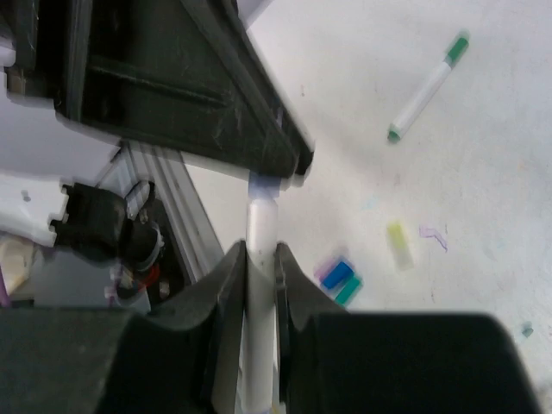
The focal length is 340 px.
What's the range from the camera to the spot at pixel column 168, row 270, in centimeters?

47.1 centimeters

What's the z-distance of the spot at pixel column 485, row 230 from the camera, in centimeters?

26.6 centimeters

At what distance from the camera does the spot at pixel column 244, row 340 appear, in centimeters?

13.5 centimeters

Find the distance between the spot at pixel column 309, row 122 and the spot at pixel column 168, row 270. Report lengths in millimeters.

276 millimeters

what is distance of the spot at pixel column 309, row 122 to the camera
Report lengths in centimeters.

42.7 centimeters

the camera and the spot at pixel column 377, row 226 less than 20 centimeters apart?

no

